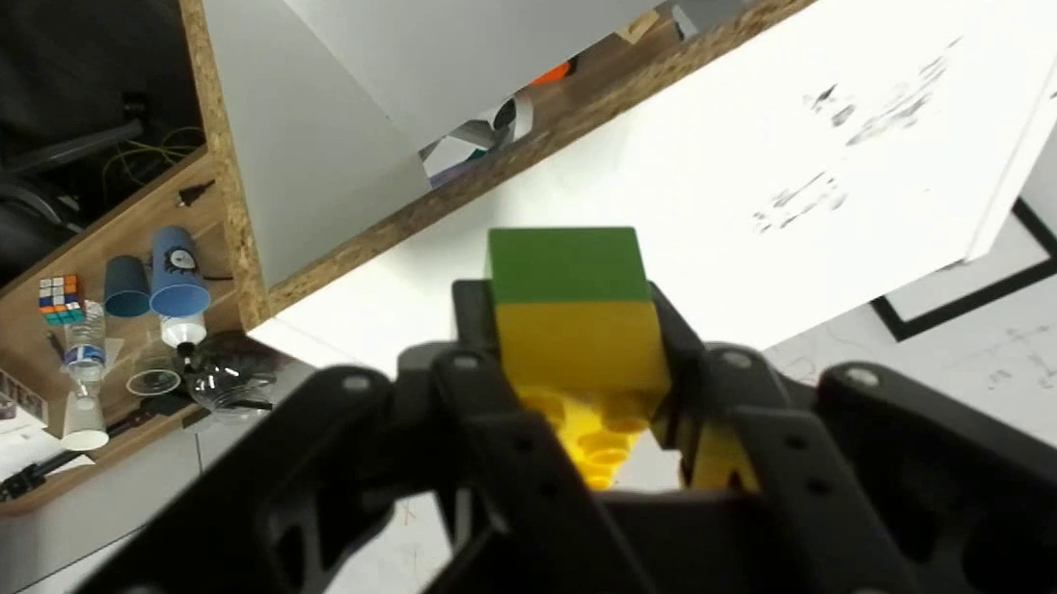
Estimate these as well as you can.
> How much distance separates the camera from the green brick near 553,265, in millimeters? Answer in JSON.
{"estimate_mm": 160}
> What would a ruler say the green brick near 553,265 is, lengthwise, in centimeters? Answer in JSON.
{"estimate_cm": 3.5}
